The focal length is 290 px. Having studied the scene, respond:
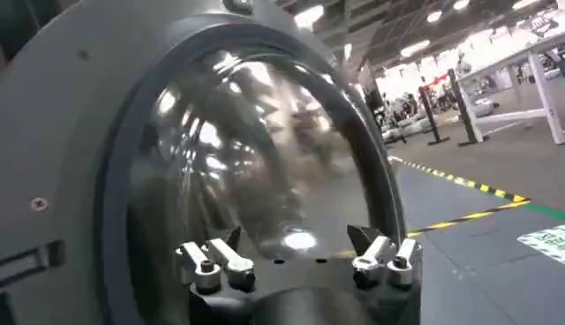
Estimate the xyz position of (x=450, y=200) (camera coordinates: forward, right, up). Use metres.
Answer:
(1.963, 1.133, -0.228)

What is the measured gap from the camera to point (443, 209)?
1.843 meters

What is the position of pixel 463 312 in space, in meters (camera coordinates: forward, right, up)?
(0.882, 0.549, -0.445)

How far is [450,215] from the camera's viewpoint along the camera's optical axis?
1702 millimetres

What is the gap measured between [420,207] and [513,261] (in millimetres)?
1008

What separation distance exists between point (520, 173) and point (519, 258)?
1.206 m

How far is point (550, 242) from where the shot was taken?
3.489ft

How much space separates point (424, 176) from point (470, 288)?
2.178m

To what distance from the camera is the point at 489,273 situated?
101.6 centimetres

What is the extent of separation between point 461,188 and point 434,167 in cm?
115.9

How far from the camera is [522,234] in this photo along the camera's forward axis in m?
1.190

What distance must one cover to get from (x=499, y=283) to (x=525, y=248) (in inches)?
9.85

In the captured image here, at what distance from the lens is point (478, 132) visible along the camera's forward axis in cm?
373.0

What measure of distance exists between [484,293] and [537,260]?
9.79 inches

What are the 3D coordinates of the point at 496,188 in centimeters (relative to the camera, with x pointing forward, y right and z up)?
(183.2, 135.2, -14.1)

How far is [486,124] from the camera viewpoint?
3.988 metres

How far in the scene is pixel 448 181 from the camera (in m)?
2.419

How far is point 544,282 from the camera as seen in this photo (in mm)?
877
